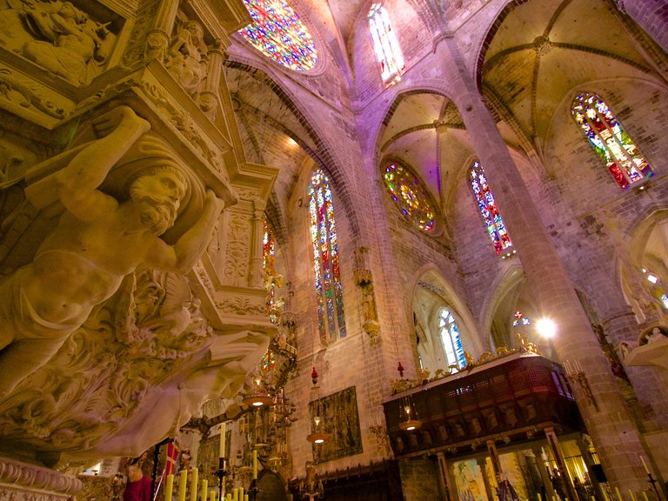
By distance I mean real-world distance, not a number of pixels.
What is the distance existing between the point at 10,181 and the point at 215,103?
1.45 meters

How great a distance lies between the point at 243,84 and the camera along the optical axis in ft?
47.9

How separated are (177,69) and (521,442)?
975cm

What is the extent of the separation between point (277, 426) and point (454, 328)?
8919 mm

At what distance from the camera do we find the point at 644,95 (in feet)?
47.4

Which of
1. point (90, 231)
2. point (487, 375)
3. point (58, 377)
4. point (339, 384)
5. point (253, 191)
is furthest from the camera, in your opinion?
point (339, 384)

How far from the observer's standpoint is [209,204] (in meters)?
1.73

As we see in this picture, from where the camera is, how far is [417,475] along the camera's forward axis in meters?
9.65

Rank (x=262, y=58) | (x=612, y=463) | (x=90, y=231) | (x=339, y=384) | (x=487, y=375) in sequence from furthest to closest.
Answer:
(x=262, y=58) → (x=339, y=384) → (x=487, y=375) → (x=612, y=463) → (x=90, y=231)

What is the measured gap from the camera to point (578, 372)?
761 centimetres

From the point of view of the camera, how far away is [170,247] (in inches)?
62.5

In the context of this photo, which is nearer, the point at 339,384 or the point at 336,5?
the point at 339,384

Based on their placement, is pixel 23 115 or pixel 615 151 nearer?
pixel 23 115

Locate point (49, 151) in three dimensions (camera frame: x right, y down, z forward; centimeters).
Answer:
(-122, -42, 172)

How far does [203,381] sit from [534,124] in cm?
1731

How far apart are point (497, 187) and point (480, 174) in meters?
8.58

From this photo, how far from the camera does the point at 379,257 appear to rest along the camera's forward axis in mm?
13082

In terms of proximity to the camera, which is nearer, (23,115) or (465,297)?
(23,115)

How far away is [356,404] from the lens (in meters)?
11.0

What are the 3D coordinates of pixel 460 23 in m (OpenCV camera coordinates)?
(4.25, -7.64, 14.29)

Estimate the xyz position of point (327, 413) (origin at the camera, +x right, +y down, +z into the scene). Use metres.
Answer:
(-0.19, 4.50, 11.50)

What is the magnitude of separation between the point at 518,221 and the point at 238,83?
1037 cm

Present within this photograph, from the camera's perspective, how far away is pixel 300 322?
46.5ft
